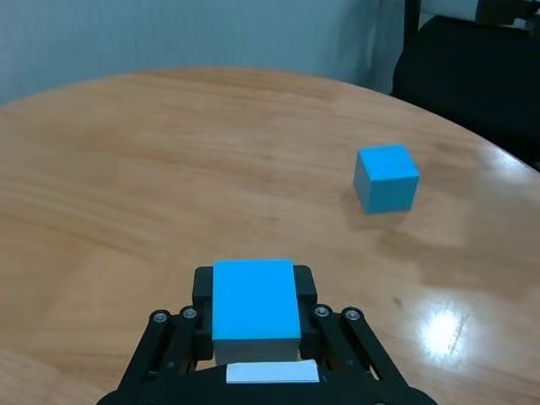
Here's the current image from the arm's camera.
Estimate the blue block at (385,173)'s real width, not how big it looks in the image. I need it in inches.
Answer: About 1.7 inches.
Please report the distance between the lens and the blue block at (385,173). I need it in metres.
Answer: Somewhere near 0.269 metres.
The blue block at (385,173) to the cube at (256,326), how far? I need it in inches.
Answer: It's about 6.3 inches.
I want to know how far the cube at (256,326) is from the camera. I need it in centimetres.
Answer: It's roughly 14.3 centimetres from the lens.
